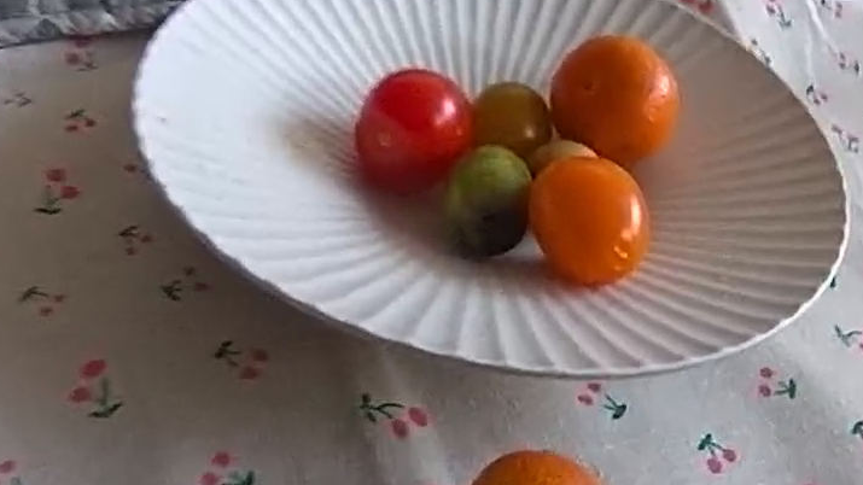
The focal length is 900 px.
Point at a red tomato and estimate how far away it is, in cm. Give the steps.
Pixel: (417, 121)
Opposite edges: (413, 69), (413, 192)
Apparent size = 192 - 69 = 123 px
True size ≈ 3.7 cm
Distance from the camera = focal length * true size / apparent size = 900 * 3.7 / 123 = 27.1 cm
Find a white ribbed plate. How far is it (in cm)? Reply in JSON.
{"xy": [255, 82], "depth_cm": 27.5}
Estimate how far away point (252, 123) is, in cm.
26.4
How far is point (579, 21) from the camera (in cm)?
32.8
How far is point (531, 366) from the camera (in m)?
0.189
